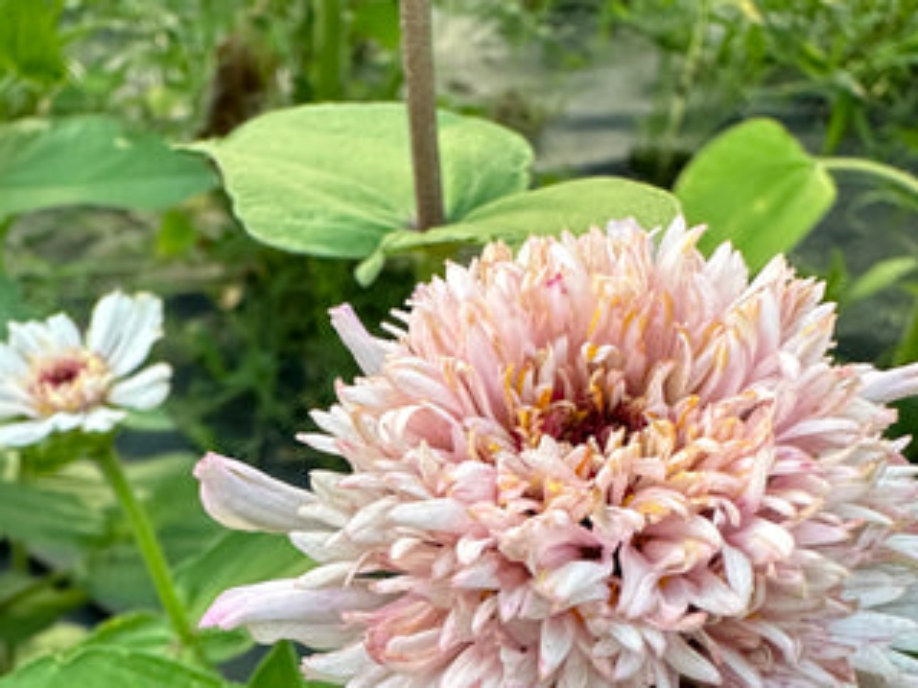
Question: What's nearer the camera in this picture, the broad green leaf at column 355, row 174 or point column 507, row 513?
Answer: point column 507, row 513

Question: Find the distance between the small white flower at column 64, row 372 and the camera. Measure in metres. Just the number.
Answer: 0.414

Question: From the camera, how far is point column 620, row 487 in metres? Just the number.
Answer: 0.258

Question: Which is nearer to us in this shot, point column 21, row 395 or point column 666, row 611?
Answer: point column 666, row 611

